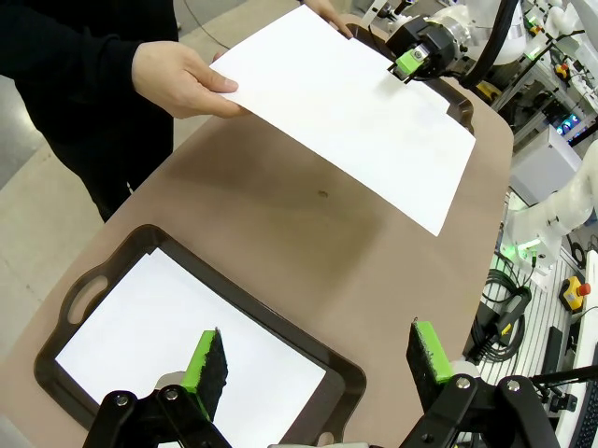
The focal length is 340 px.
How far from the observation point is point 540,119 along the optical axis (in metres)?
1.76

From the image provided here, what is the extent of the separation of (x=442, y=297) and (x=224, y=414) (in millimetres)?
403

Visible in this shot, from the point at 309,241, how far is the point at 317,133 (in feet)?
0.71

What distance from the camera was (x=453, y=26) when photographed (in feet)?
1.40

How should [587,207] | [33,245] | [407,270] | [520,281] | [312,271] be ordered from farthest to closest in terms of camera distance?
[33,245], [520,281], [587,207], [407,270], [312,271]

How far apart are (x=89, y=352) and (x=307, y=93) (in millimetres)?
432

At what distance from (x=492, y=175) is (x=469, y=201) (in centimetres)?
13.9

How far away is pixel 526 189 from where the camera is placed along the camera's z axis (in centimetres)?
189.9

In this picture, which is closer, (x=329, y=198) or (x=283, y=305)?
(x=283, y=305)

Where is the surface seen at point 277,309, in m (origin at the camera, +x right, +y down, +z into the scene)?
(-0.028, 0.117, 0.471)

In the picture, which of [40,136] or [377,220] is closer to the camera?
[377,220]

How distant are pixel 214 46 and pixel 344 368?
205.2 cm

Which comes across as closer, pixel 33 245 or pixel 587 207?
pixel 587 207

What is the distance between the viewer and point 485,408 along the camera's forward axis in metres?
0.08

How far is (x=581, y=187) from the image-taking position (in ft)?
2.02

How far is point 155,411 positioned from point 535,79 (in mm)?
2603

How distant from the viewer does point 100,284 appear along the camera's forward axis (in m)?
0.41

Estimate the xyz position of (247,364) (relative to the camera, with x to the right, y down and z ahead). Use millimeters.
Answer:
(-67, 185, 425)

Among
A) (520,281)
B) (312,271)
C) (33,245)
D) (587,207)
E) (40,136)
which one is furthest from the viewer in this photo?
(40,136)

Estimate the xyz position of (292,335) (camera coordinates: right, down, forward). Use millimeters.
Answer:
(-6, 149, 447)

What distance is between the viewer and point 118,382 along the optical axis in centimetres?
36.9

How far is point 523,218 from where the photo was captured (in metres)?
0.79

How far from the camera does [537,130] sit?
1855mm
